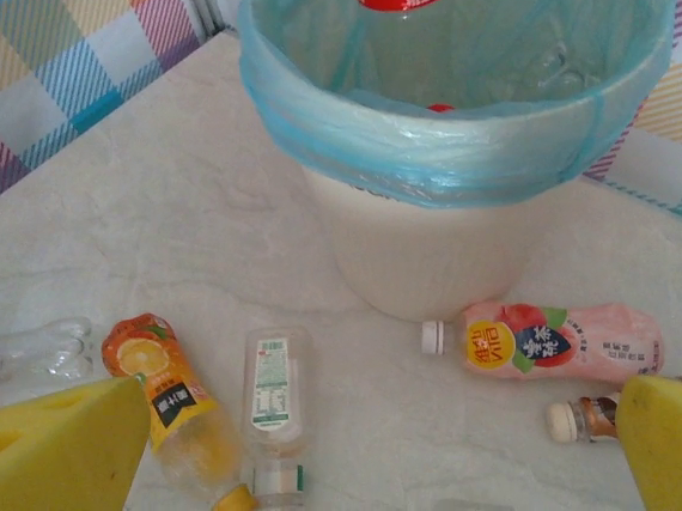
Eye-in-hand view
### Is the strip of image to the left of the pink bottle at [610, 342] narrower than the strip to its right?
no

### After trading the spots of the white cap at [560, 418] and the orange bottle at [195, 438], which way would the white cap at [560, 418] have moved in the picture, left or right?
left

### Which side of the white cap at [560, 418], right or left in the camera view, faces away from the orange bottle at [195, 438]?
right

